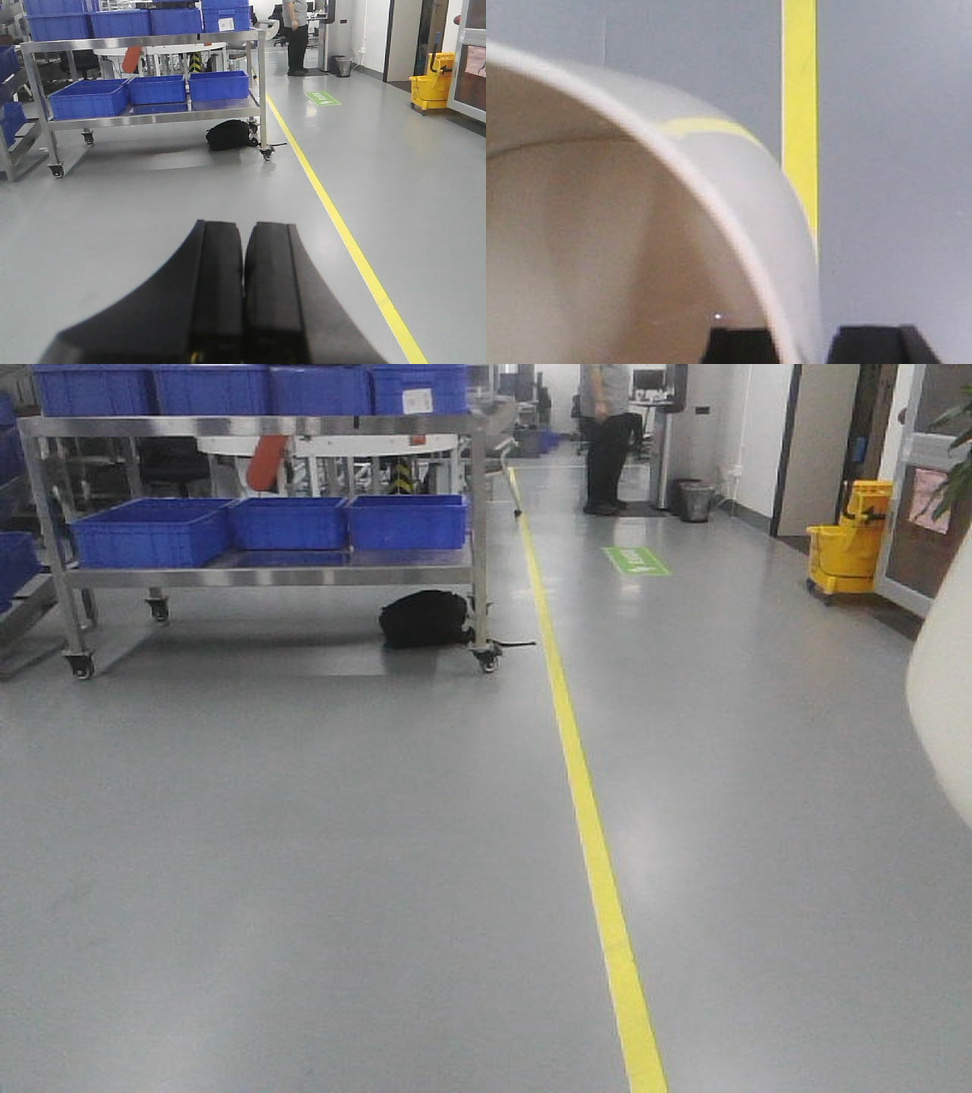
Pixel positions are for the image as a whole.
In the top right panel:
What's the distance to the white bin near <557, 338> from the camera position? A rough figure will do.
21 centimeters

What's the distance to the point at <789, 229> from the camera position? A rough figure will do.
13 centimeters

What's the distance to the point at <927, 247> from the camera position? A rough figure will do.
111 centimeters

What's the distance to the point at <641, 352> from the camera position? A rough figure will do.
20 centimeters

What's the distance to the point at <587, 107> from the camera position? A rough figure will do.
16 centimeters

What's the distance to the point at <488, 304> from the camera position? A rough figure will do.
21 centimeters

